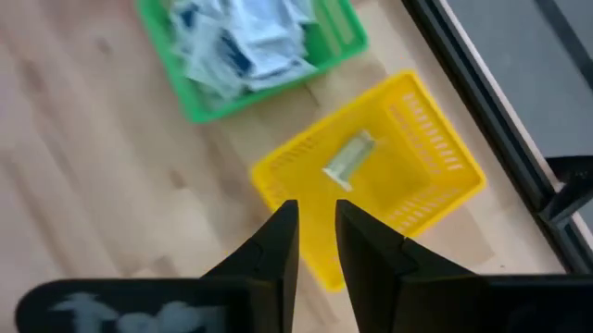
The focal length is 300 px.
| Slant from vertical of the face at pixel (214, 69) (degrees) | 61 |
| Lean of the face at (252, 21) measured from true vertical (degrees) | 81 |
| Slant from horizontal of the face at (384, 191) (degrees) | 1 |
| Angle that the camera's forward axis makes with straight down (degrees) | 6 |
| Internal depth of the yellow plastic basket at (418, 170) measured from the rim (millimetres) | 56 |
